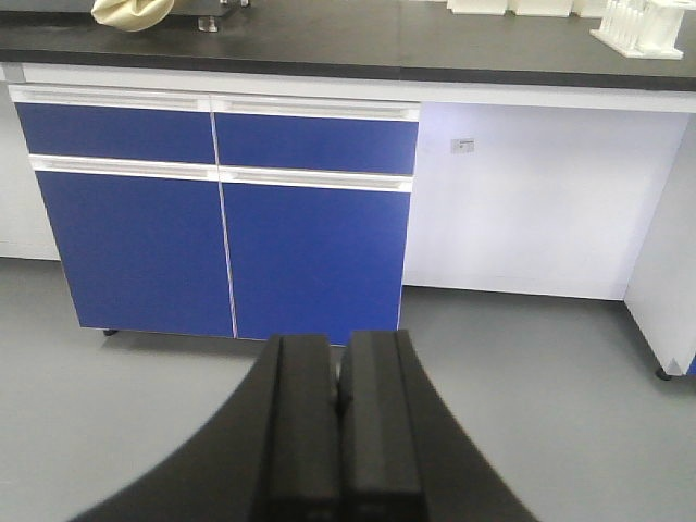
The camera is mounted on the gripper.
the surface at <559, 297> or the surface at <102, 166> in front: The surface at <102, 166>
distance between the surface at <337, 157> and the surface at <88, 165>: 20.1 in
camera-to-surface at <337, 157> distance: 40.6 in
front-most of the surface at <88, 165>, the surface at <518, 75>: The surface at <518, 75>
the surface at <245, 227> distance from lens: 44.5 in
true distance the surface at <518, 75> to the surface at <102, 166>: 32.0 in
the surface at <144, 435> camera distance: 45.1 in
